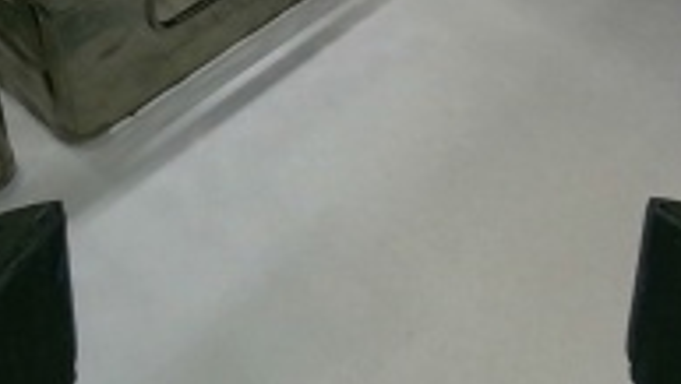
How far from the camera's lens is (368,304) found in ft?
0.759

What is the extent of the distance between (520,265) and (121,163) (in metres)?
0.133

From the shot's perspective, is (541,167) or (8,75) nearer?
(8,75)

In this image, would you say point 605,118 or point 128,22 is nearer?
point 128,22

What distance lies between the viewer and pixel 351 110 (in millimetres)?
277

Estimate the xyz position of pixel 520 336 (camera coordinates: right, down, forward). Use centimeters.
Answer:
(5.4, 4.3, 23.3)

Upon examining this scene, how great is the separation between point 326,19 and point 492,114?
0.075 m

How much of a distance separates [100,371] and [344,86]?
5.34 inches

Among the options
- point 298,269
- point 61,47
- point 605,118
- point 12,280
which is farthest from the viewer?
point 605,118

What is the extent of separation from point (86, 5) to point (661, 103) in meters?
0.218

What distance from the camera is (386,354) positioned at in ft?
0.732

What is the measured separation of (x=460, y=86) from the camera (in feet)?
0.963

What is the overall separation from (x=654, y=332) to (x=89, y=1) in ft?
0.559

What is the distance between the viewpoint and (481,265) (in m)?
0.247

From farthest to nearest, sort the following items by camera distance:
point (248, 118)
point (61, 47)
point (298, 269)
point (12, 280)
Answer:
point (248, 118) → point (298, 269) → point (61, 47) → point (12, 280)

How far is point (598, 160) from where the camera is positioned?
28.1cm

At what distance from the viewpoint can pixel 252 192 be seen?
0.818 ft

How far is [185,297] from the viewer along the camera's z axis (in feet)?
0.732

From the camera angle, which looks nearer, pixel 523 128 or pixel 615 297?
pixel 615 297

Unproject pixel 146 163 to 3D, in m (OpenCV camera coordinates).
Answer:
(-0.064, -0.009, 0.249)

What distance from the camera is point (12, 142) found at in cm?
24.5

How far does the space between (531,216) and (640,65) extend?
0.100 meters

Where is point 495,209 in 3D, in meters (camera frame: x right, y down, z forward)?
(0.052, 0.006, 0.261)
